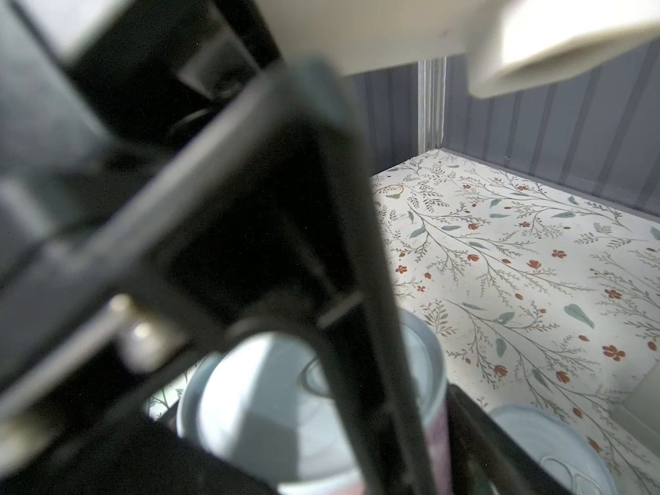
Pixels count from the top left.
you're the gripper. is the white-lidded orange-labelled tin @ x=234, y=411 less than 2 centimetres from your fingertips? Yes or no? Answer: No
